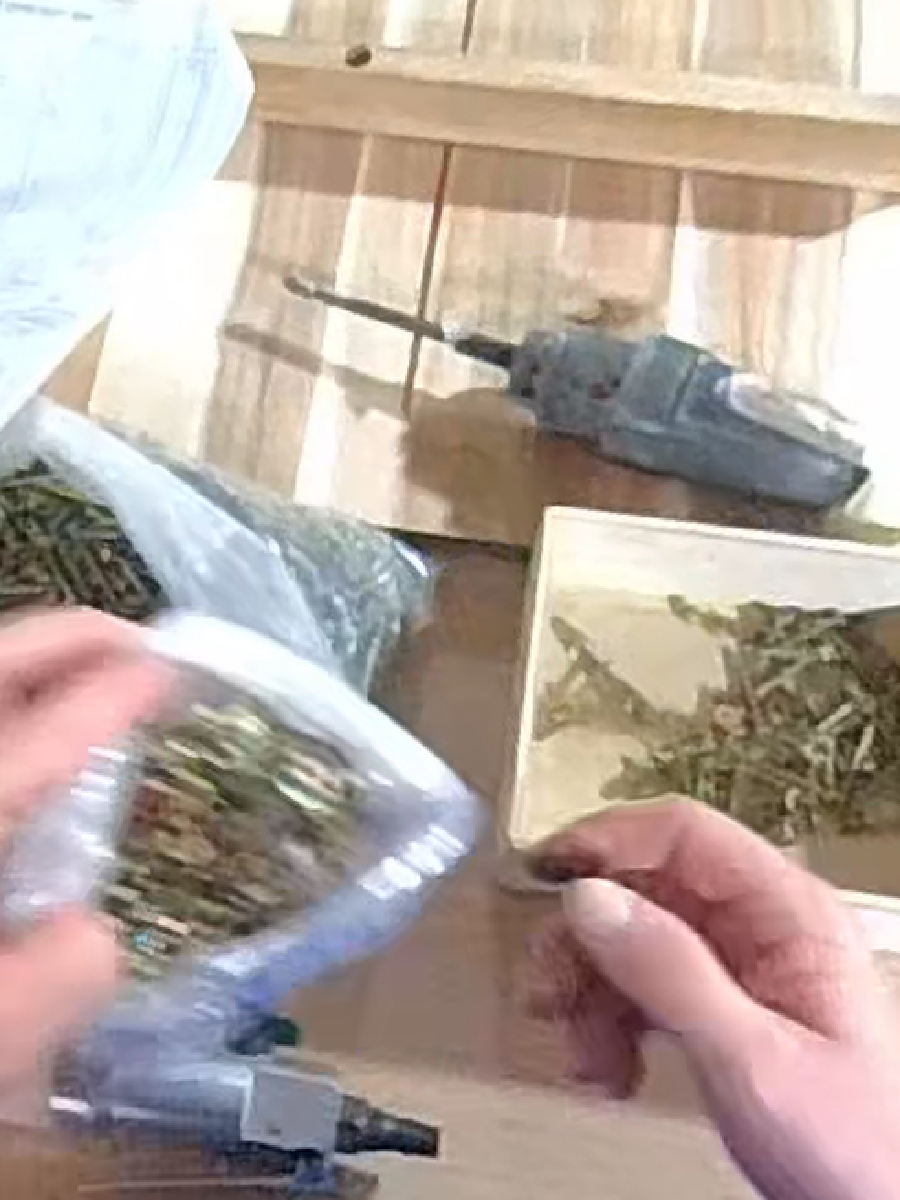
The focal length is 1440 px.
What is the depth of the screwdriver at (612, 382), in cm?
58.7
